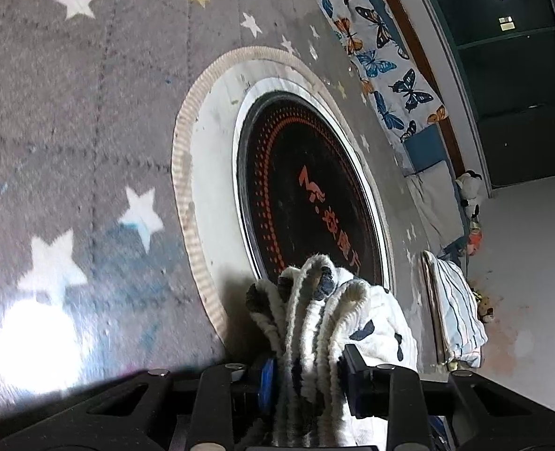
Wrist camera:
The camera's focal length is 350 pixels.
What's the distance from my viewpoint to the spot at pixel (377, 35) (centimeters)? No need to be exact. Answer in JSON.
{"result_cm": 155}
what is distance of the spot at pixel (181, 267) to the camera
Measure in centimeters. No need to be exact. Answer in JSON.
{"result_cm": 14}
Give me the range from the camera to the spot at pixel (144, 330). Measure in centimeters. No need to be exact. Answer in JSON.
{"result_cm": 11}
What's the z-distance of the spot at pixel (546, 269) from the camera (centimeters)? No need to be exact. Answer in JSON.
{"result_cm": 188}
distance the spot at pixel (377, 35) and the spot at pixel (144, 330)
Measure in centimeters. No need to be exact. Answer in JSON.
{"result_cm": 184}
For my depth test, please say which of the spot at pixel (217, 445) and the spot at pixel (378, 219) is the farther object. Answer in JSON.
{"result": "spot at pixel (378, 219)"}
